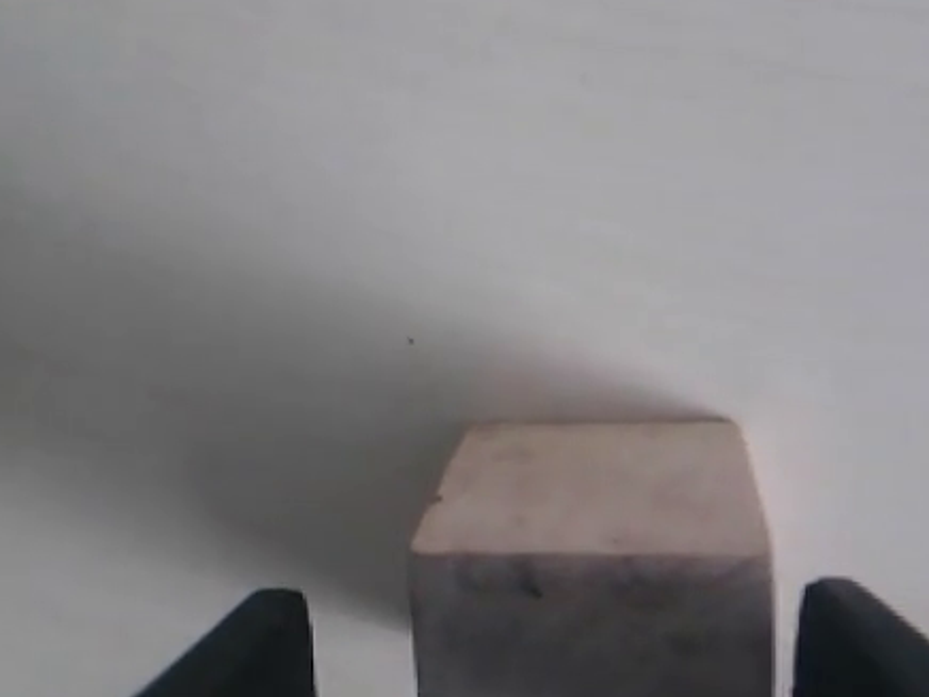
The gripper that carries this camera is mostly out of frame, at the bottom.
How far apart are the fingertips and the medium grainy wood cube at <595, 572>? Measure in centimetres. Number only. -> 1.6
